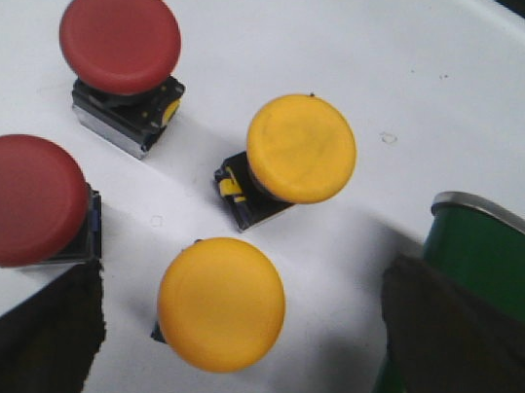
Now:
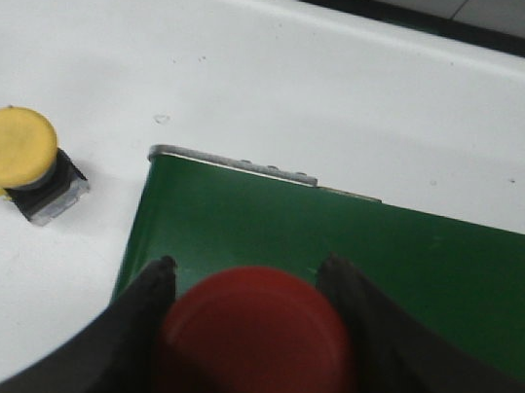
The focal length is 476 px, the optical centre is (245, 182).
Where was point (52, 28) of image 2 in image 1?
out of view
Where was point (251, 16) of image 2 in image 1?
[505, 41]
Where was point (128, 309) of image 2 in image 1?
on the gripper
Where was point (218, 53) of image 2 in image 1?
[463, 75]
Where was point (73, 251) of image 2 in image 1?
hidden
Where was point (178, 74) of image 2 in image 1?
[415, 88]
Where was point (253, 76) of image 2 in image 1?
[498, 114]
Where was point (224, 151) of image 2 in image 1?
hidden
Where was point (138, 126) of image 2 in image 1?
[363, 140]
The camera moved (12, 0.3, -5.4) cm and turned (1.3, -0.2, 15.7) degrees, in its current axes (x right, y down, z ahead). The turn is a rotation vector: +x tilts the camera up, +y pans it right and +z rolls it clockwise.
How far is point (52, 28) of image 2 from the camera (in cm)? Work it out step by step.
In image 1: out of view, so can't triangulate
Estimated depth ≈ 31.2 cm
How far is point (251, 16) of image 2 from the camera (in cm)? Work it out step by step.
In image 1: (505, 41)
Lens distortion: small
With the camera's turn undone = (505, 41) rotated by (-1.3, 0.2, -15.7) degrees = (459, -12)
Shift in x = 459 - 251 = 208 px
Pixels from centre = 459 - 245 = 214 px
Depth = (focal length · move right - pixels from centre · move ahead) / shift = (476 · 12 - 214 · (-5.4)) / 208 = (5712 - (-1155.6)) / 208 = 6867.6 / 208 = 33.0 cm
